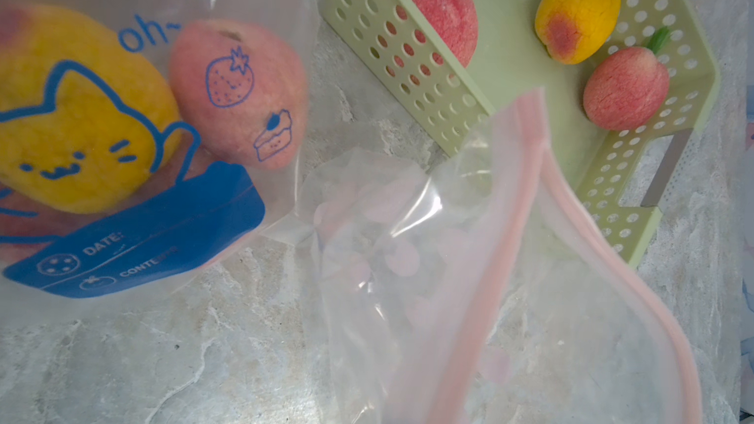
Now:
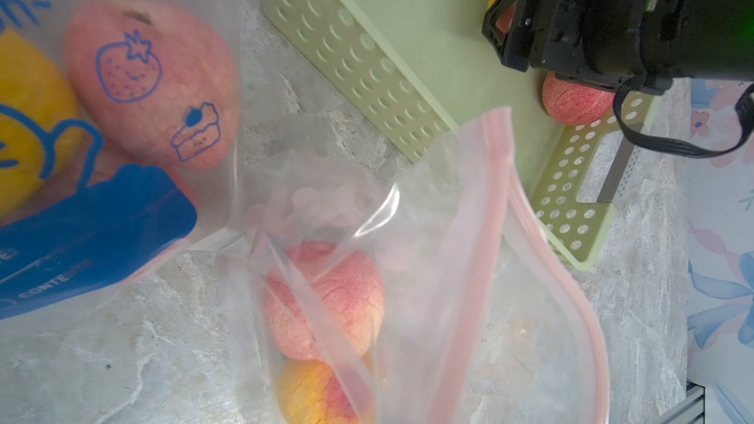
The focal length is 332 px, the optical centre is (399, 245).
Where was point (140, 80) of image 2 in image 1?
[237, 89]
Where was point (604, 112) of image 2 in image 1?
[649, 117]
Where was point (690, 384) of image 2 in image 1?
[744, 414]
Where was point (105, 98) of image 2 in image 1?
[207, 104]
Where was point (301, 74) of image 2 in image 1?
[355, 85]
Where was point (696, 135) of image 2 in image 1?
[752, 147]
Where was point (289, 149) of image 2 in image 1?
[341, 154]
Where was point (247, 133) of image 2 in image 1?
[305, 139]
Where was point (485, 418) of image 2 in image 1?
out of view
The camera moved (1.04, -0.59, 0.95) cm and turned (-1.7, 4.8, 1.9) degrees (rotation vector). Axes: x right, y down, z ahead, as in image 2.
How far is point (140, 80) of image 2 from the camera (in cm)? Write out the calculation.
In image 1: (237, 89)
Lens distortion: small, but non-square pixels can throw off triangulation
Depth by eye ~ 10.6 cm
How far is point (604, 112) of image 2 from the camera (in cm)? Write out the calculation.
In image 1: (649, 117)
Lens distortion: small, but non-square pixels can throw off triangulation
Depth by eye ~ 31.8 cm
